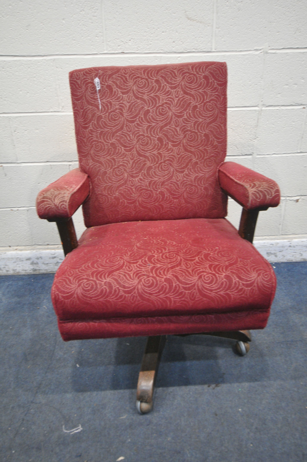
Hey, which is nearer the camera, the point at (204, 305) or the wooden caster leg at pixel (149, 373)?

The point at (204, 305) is in front.

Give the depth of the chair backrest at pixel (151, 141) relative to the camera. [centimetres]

The camera is 103.9 cm from the chair backrest at pixel (151, 141).

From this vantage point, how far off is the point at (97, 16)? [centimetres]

Roughly 114.0 cm from the viewpoint.

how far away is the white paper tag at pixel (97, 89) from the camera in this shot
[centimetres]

I'd estimate 99.4 cm.

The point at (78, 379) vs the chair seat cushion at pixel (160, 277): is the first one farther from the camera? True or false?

True

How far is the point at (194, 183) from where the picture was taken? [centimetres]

105.8 cm from the camera.

